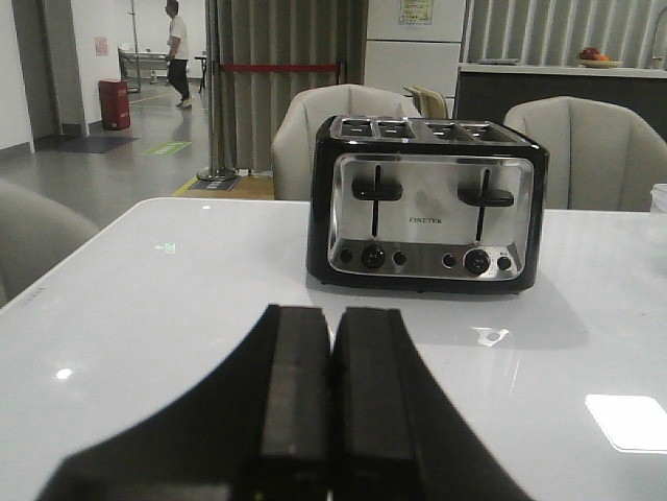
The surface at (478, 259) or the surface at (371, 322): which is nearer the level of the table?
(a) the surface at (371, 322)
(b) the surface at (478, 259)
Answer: b
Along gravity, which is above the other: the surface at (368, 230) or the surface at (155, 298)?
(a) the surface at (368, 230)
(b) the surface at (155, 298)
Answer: a
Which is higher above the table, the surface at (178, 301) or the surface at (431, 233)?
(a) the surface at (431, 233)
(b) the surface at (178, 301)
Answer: a
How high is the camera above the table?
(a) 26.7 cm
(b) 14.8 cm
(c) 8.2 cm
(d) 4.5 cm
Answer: a
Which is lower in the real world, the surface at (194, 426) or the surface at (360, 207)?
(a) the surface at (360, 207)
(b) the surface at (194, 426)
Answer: a
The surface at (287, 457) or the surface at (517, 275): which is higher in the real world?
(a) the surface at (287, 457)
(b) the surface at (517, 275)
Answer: a
